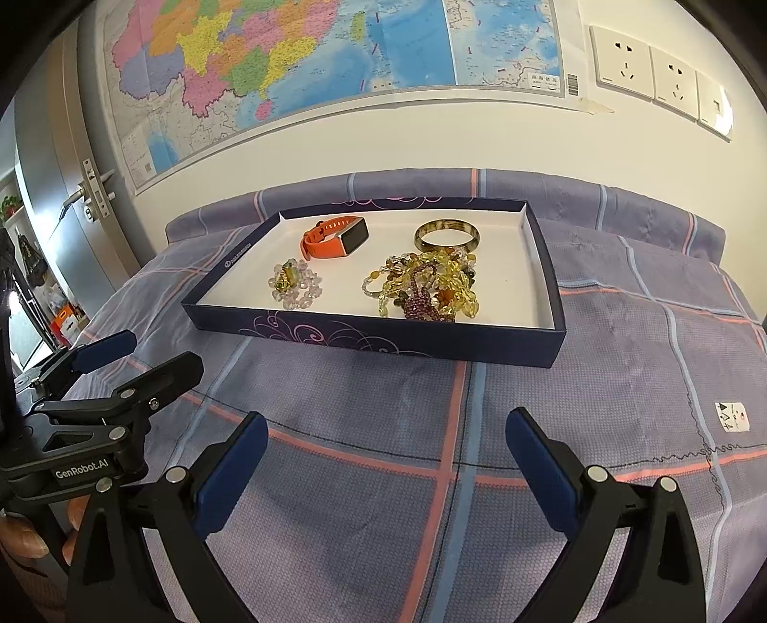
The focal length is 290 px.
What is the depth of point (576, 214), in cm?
29.0
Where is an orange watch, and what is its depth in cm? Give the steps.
Location: (347, 232)
Opposite edges: (300, 246), (367, 230)
Size in pixels = √((367 − 300)² + (246 − 230)²) = 69 px
Physical size ≈ 6.9 cm
Depth = focal length × physical size ÷ size in pixels = 290 × 6.9 ÷ 69 = 29.0 cm
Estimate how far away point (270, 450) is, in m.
0.146
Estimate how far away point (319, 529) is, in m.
0.112
